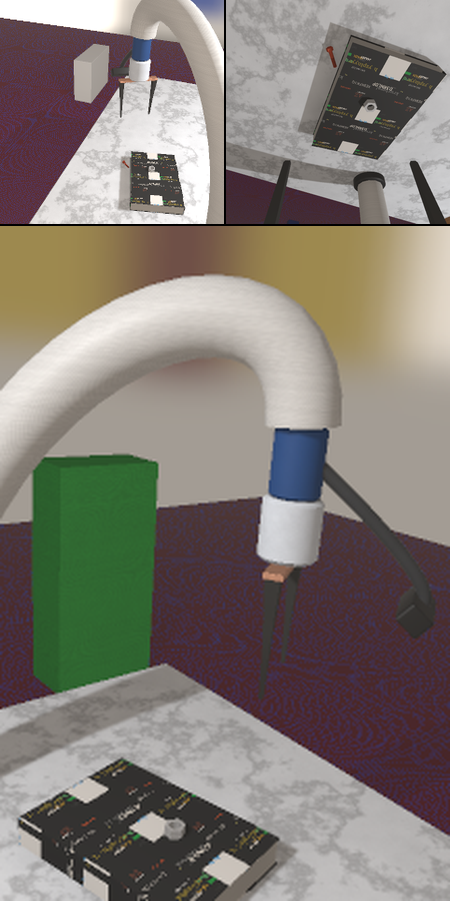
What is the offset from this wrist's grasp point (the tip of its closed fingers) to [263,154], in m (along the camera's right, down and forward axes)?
(-0.196, 0.069, 0.320)

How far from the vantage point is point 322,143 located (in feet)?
1.27

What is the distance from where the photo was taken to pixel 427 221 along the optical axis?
0.75m

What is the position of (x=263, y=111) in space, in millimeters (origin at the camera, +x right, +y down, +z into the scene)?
(-149, 0, 370)

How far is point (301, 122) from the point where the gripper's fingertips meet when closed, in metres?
0.27

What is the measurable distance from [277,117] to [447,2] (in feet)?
1.11

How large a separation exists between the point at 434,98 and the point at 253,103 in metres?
0.35

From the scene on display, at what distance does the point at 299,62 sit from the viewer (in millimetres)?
304

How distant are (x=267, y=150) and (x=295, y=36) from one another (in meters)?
0.29

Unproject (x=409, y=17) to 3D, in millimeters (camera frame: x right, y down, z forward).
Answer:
(100, -133, 265)

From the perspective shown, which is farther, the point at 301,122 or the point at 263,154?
the point at 263,154

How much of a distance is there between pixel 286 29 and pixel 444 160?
0.47 m

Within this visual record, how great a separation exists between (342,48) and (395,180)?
42.7 centimetres

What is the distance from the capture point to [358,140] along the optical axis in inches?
15.06

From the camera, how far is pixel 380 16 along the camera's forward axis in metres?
0.26

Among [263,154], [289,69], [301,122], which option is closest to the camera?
[289,69]

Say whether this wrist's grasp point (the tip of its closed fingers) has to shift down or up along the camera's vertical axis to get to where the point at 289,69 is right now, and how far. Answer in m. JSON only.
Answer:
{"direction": "up", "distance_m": 0.109}

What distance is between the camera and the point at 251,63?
303 mm

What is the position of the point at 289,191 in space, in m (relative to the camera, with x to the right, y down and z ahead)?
(-0.609, 1.006, 2.331)

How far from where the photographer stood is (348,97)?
31.2 cm

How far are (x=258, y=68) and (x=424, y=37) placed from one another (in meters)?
0.27

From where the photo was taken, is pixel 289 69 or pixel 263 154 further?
pixel 263 154

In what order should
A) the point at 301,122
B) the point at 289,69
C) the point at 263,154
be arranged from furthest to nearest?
the point at 263,154 > the point at 301,122 > the point at 289,69

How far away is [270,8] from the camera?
253mm

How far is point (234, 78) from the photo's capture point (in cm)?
32.1
